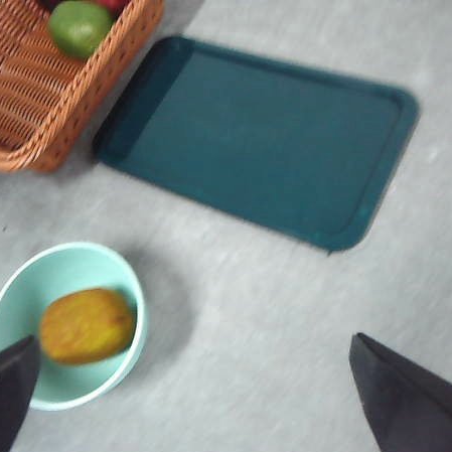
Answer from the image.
Ignoring sideways offset, the dark rectangular tray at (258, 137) is ahead of the fingertips along the gripper's pointing direction by 0.311 meters.
Relative to the end effector, the dark rectangular tray falls on the right.
Only counting the approach direction, the bowl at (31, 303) is forward of the fingertip plane by 0.220 meters.
